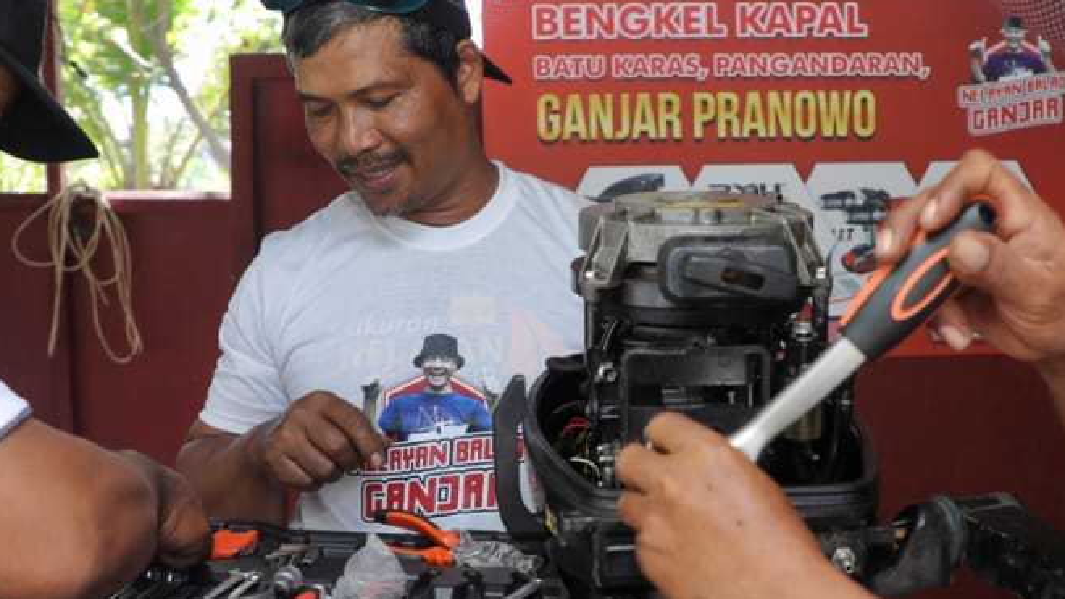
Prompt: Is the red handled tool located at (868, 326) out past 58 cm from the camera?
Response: yes

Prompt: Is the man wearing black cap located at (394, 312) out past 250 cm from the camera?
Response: no

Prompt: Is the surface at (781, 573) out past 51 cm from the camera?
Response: yes

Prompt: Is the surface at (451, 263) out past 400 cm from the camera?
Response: no

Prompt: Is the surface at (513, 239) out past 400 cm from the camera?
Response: no

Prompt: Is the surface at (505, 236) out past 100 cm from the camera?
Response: yes

